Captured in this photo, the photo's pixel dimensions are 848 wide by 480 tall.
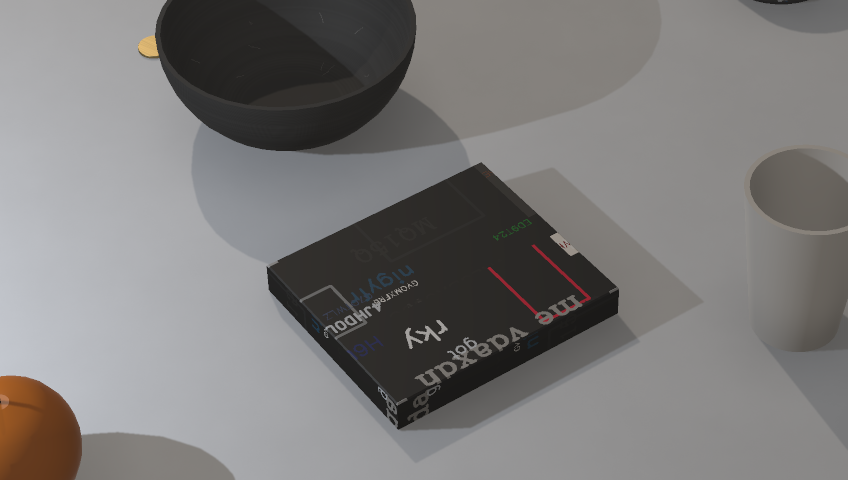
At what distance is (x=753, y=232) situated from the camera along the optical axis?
118.5 centimetres

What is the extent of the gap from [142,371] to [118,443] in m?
0.052

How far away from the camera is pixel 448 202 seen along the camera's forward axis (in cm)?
129.3

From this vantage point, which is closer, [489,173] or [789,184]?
[789,184]

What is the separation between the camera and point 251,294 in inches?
50.05

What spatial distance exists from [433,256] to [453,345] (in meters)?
0.069

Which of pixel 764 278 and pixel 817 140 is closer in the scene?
pixel 764 278

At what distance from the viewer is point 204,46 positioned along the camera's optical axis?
1.390 m

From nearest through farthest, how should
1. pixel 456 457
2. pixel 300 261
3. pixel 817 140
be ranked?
1. pixel 456 457
2. pixel 300 261
3. pixel 817 140

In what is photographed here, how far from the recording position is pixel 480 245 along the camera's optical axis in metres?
1.267

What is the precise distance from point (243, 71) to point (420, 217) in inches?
7.27

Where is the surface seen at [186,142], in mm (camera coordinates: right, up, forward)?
(-142, 58, 1365)

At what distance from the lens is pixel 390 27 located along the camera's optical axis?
138.1cm

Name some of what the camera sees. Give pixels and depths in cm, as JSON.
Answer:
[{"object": "box", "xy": [441, 293], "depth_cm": 124.0}]

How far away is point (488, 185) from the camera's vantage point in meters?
1.302

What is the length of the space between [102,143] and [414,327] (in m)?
0.259

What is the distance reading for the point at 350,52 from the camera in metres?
1.402

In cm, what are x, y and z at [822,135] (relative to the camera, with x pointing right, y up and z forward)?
(23.8, 6.2, 136.0)
